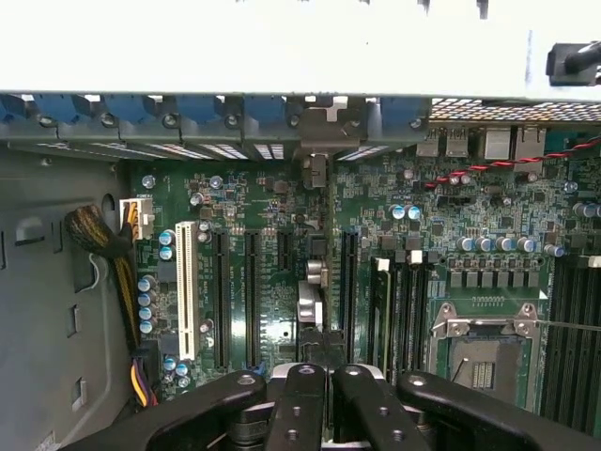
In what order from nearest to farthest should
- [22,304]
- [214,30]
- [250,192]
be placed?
1. [214,30]
2. [22,304]
3. [250,192]

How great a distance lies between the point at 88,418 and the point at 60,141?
146 mm

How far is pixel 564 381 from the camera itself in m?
0.25

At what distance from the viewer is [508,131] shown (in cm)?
20.5

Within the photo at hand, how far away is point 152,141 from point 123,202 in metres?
0.09

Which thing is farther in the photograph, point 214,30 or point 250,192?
point 250,192

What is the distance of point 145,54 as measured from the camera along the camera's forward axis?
7.9 cm

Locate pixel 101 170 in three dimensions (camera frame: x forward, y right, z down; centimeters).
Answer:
(20.4, -11.0, -3.3)

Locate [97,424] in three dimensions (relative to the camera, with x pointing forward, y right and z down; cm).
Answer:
(19.9, -11.0, 10.6)

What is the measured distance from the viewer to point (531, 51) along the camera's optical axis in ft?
0.27

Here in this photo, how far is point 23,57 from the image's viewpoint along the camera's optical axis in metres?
0.08

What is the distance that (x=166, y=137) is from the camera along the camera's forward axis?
0.402 ft

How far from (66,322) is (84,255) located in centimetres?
3.4

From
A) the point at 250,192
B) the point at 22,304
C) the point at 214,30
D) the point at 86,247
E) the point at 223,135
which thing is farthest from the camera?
the point at 250,192

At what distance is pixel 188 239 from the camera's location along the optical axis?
0.22m

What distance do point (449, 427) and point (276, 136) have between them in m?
0.10

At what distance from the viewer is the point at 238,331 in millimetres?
241

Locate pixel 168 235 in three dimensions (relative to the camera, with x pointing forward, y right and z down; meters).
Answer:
(0.226, -0.080, 0.003)

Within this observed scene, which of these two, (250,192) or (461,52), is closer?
(461,52)

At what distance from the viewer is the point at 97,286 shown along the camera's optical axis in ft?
0.66

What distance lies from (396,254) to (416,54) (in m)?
0.15

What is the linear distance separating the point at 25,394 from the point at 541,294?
0.957 ft

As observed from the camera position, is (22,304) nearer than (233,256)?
Yes
